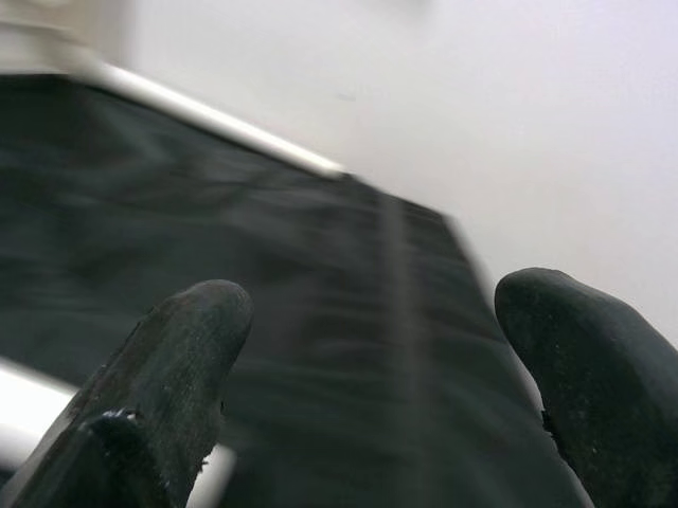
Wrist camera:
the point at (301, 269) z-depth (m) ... 0.33
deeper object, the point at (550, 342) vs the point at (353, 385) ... point at (353, 385)
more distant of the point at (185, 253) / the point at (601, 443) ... point at (185, 253)
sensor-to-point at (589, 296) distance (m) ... 0.08
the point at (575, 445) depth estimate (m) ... 0.07
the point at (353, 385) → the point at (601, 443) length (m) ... 0.17
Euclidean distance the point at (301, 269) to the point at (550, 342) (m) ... 0.26
